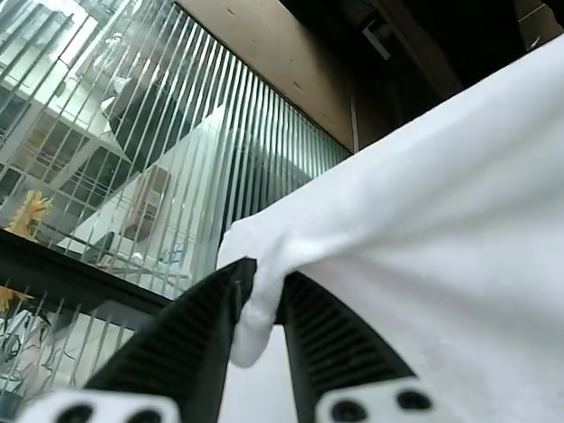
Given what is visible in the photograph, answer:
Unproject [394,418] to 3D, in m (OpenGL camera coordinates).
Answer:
(0.019, -0.035, -0.070)

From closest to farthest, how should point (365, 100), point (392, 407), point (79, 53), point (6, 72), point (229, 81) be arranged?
point (392, 407) < point (6, 72) < point (79, 53) < point (229, 81) < point (365, 100)

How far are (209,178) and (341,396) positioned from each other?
97.6 cm

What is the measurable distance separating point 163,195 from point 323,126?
80.0cm

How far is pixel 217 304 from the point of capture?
11.0 centimetres

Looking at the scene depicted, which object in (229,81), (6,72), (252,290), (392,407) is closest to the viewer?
(392,407)

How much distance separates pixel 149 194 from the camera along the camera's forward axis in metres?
0.879

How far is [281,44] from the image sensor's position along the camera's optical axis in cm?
153.4

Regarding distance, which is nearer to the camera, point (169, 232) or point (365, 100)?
point (169, 232)

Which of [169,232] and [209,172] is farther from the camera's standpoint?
[209,172]

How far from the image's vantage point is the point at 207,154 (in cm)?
105.9

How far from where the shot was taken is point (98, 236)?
747mm

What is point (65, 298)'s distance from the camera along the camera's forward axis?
2.018 feet

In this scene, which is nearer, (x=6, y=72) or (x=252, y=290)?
(x=252, y=290)

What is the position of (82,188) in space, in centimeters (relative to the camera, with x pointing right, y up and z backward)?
(-37.5, 4.3, -77.2)

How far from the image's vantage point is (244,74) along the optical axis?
4.383ft

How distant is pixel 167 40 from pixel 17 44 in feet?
1.401

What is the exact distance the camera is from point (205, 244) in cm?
91.5

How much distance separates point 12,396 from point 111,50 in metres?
0.760

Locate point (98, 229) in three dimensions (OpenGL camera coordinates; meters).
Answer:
(-0.338, -0.033, -0.754)

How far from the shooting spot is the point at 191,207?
0.941m

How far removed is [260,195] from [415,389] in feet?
3.457

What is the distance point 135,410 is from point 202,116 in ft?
3.596
